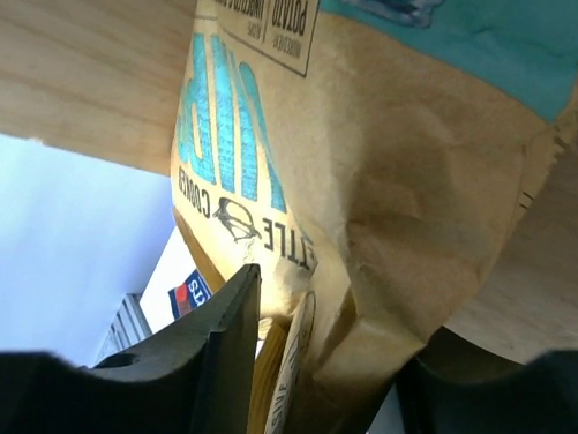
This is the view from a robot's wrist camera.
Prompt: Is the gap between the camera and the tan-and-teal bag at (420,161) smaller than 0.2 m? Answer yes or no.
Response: Yes

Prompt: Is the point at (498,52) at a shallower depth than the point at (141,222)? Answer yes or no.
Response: Yes

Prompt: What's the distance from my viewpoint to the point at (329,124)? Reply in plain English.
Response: The z-distance from the camera to the point at (329,124) is 0.095 m.

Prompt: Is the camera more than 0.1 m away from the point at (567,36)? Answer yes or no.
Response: No

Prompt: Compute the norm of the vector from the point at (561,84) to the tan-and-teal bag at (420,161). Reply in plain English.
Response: In the real scene, the point at (561,84) and the tan-and-teal bag at (420,161) are separated by 0.028 m, point to point.

